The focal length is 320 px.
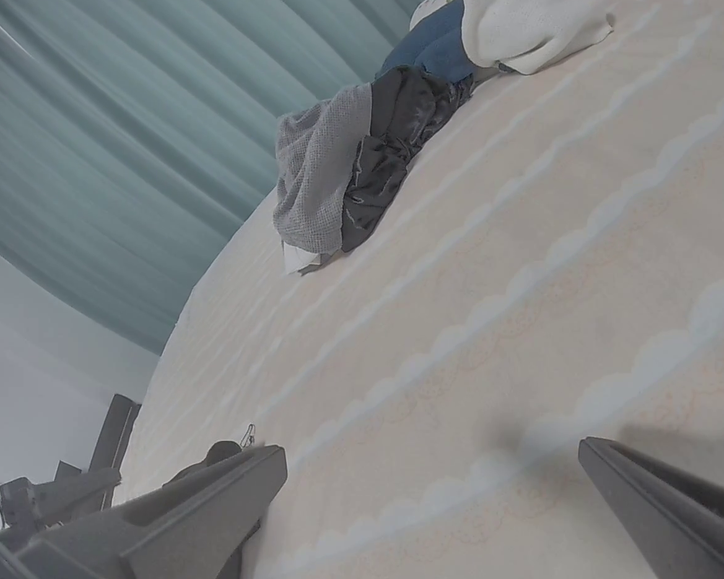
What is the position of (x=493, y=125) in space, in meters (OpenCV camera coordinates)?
(0.120, -0.157, 0.267)

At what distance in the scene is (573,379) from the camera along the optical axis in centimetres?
11.1

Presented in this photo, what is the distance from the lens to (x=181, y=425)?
1.776 feet

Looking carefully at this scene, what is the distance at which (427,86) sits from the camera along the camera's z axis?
34.5 centimetres

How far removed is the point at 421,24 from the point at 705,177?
0.369 metres

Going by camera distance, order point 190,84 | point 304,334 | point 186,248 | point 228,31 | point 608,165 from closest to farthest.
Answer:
point 608,165
point 304,334
point 228,31
point 190,84
point 186,248

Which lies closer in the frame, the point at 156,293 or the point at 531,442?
the point at 531,442

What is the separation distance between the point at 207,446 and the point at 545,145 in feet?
1.643

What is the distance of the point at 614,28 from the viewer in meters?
0.199

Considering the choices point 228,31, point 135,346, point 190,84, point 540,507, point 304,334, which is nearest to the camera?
point 540,507

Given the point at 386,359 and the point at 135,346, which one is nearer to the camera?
the point at 386,359

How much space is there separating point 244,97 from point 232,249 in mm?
740

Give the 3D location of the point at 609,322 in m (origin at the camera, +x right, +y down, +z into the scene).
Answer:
(0.103, 0.014, 0.109)

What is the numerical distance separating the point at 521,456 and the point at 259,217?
44.77 inches

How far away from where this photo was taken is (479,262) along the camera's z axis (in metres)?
0.191

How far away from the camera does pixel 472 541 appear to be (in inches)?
4.21

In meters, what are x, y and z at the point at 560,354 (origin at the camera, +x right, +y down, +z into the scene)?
(0.085, 0.029, 0.121)

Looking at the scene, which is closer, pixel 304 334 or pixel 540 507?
pixel 540 507

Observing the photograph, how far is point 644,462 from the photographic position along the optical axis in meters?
0.055

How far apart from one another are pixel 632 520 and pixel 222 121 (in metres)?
1.783

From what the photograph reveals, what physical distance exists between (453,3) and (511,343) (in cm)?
37.8

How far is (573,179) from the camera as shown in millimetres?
162

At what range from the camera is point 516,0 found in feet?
0.715
